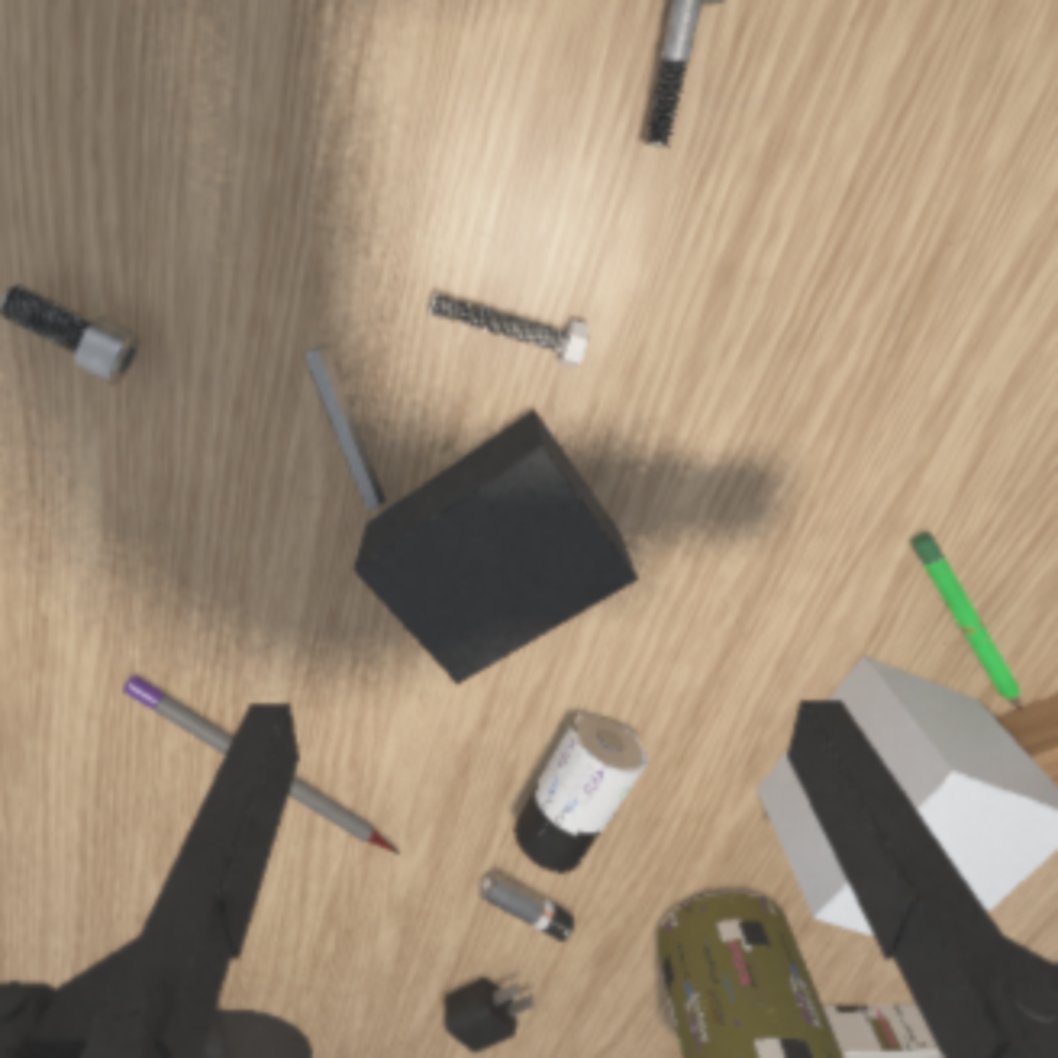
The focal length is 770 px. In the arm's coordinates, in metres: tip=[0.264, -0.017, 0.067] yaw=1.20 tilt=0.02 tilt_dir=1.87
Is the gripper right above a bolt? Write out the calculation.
Bolt: pixel (517, 330)
Where the gripper would land: (516, 512)
Error right in the picture ≈ 0.001 m
Error up in the picture ≈ 0.050 m
Picture right, in the arm's axes = (cos(yaw), sin(yaw)) = (cos(1.20), sin(1.20)) = (0.362, 0.932)
Picture up, in the arm's axes = (-sin(yaw), cos(yaw)) = (-0.932, 0.362)
Move = error right · picture right + error up · picture up = 0.001 · (0.362, 0.932) + 0.050 · (-0.932, 0.362) = (-0.046, 0.019) m
New position = tip + move = (0.264, -0.017) + (-0.046, 0.019) = (0.218, 0.002) m
Length of the move = √((-0.046)² + 0.019²) = 0.050 m
Lined up (within 0.02 m)? 0.050 ≥ 0.02, so no
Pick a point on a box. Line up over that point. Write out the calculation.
Box: pixel (495, 549)
Where the gripper would land: (516, 512)
Error right in the picture ≈ -0.007 m
Error up in the picture ≈ -0.013 m
Picture right, in the arm's axes = (cos(yaw), sin(yaw)) = (cos(1.20), sin(1.20)) = (0.362, 0.932)
Picture up, in the arm's axes = (-sin(yaw), cos(yaw)) = (-0.932, 0.362)
Move = error right · picture right + error up · picture up = -0.007 · (0.362, 0.932) + (-0.013) · (-0.932, 0.362) = (0.010, -0.011) m
New position = tip + move = (0.264, -0.017) + (0.010, -0.011) = (0.274, -0.028) m
Length of the move = √(0.010² + (-0.011)²) = 0.015 m
Lined up before the move (within 0.02 m)? 0.015 < 0.02, so yes
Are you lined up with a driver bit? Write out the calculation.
Driver bit: pixel (343, 427)
Where the gripper would land: (516, 512)
Error right in the picture ≈ -0.057 m
Error up in the picture ≈ 0.019 m
Picture right, in the arm's axes = (cos(yaw), sin(yaw)) = (cos(1.20), sin(1.20)) = (0.362, 0.932)
Picture up, in the arm's axes = (-sin(yaw), cos(yaw)) = (-0.932, 0.362)
Move = error right · picture right + error up · picture up = -0.057 · (0.362, 0.932) + 0.019 · (-0.932, 0.362) = (-0.038, -0.046) m
New position = tip + move = (0.264, -0.017) + (-0.038, -0.046) = (0.226, -0.063) m
Length of the move = √((-0.038)² + (-0.046)²) = 0.060 m
Lined up (within 0.02 m)? 0.060 ≥ 0.02, so no
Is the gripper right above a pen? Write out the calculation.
Pen: pixel (217, 743)
Where the gripper would land: (516, 512)
Error right in the picture ≈ -0.122 m
Error up in the picture ≈ -0.117 m
Picture right, in the arm's axes = (cos(yaw), sin(yaw)) = (cos(1.20), sin(1.20)) = (0.362, 0.932)
Picture up, in the arm's axes = (-sin(yaw), cos(yaw)) = (-0.932, 0.362)
Move = error right · picture right + error up · picture up = -0.122 · (0.362, 0.932) + (-0.117) · (-0.932, 0.362) = (0.065, -0.156) m
New position = tip + move = (0.264, -0.017) + (0.065, -0.156) = (0.329, -0.173) m
Length of the move = √(0.065² + (-0.156)²) = 0.169 m
Lined up (within 0.02 m)? 0.169 ≥ 0.02, so no
